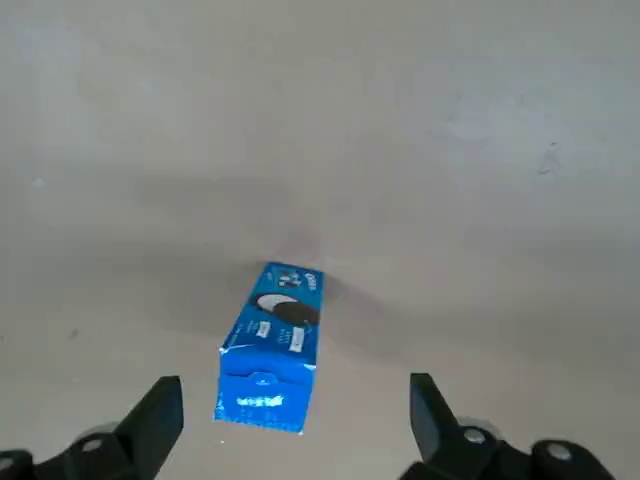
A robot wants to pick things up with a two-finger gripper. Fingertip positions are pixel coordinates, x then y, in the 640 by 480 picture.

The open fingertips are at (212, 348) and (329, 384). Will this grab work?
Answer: Yes

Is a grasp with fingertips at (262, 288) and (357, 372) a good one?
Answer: No

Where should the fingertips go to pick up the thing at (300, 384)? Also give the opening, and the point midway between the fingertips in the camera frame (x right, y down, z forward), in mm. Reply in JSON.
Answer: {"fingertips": [[214, 354], [329, 375]], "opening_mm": 82, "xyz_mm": [-34, 86, 270]}

